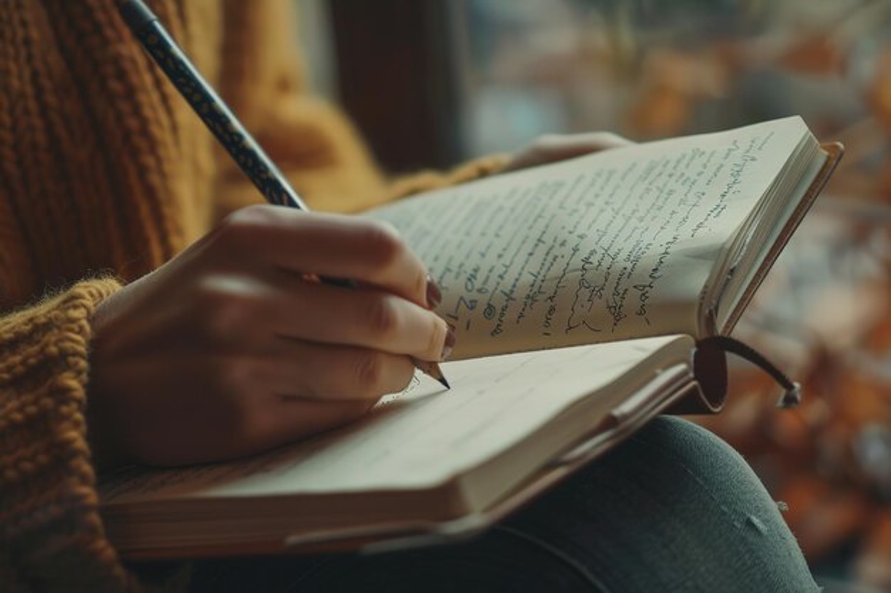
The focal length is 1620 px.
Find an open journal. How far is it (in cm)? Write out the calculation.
Position in the image: (521, 357)
Edge pixels: (128, 556), (840, 147)
Span in the image = sqrt((840 - 128)**2 + (556 - 147)**2) = 821 px
Physical span ~ 26.0 cm
Depth = focal length * physical span / span in the image = 1620 * 26.0 / 821 = 51.3 cm
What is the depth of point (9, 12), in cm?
66.7
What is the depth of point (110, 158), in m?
0.683
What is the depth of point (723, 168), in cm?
57.2
